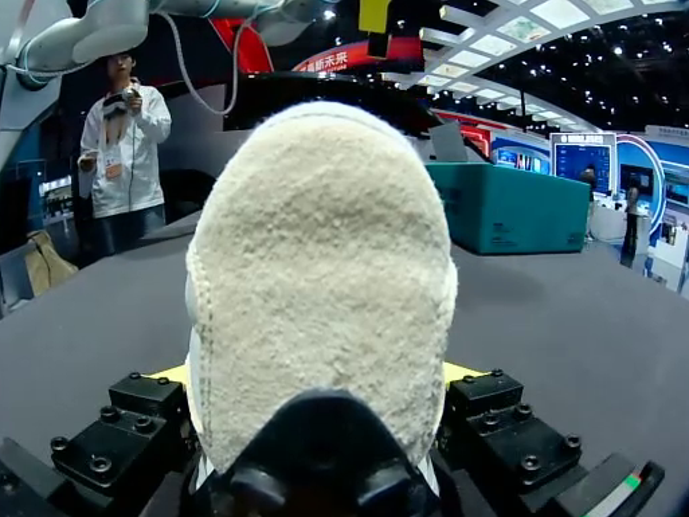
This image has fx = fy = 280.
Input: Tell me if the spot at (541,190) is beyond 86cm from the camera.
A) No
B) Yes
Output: A)
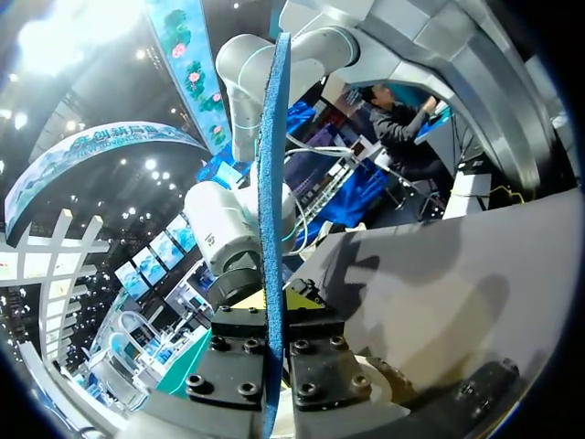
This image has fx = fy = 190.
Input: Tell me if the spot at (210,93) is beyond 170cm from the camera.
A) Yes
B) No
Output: A)
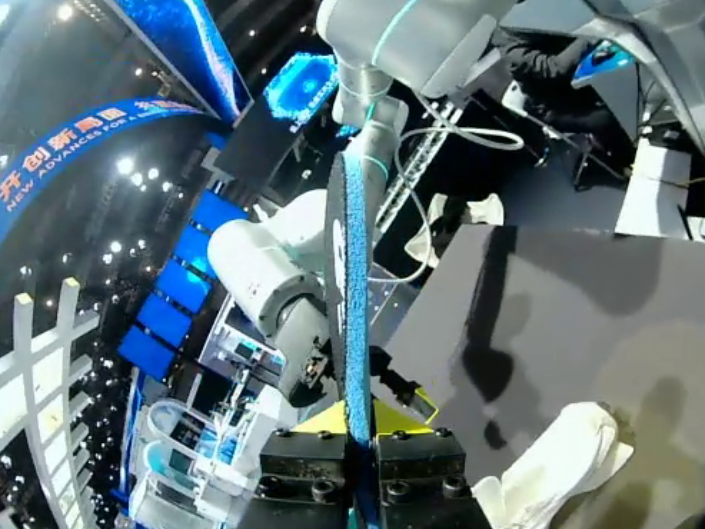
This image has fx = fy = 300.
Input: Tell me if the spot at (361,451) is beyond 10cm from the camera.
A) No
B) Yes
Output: A)
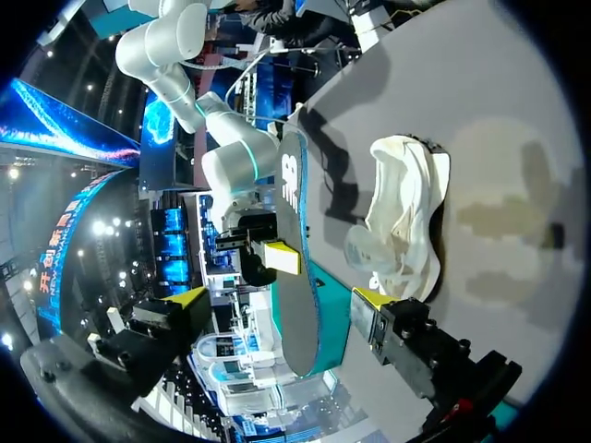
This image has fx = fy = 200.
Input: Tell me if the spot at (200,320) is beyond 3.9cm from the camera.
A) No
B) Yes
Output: B)
